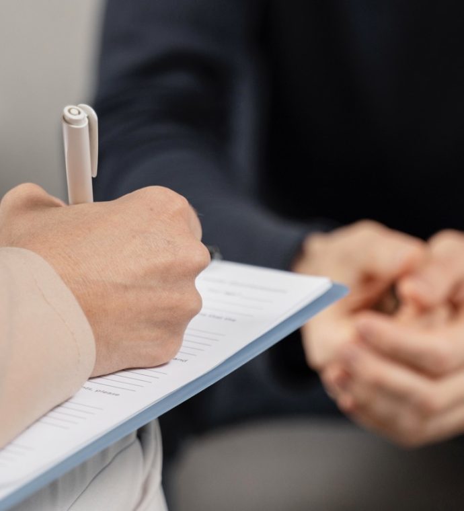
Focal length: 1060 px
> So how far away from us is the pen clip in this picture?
56.3 centimetres
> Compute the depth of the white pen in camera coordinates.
55.6 centimetres
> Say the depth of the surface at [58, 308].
50.7 centimetres
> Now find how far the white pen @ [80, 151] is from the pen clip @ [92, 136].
1.3 centimetres
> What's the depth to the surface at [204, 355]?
56.0 centimetres
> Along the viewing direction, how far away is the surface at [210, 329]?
59.5 centimetres
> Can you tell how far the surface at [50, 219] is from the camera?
55.0 centimetres
